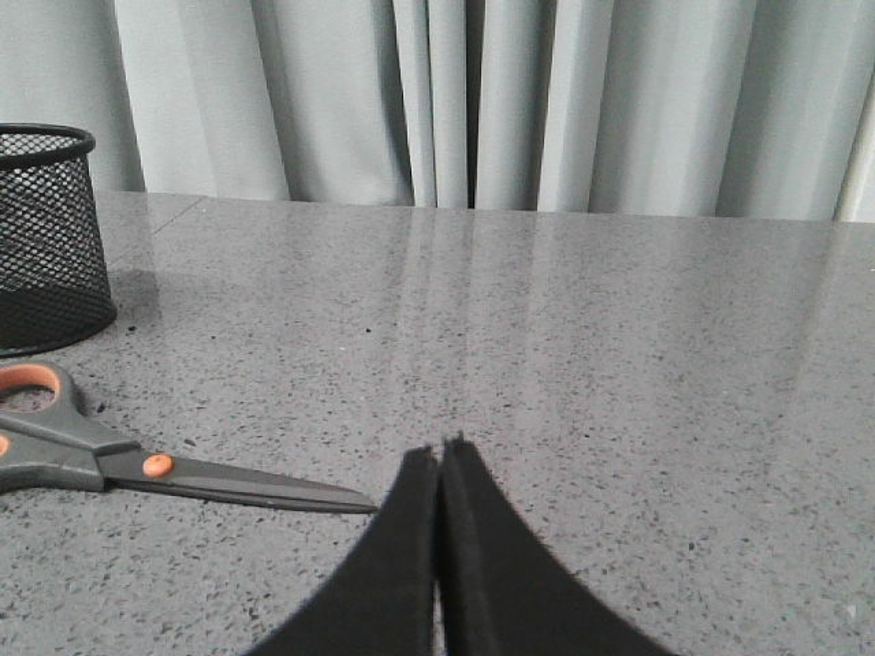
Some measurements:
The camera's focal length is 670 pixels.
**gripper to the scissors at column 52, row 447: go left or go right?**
left

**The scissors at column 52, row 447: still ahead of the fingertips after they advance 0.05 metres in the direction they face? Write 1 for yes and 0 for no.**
1

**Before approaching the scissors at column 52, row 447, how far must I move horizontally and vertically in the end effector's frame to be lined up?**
left 0.142 metres and down 0.062 metres

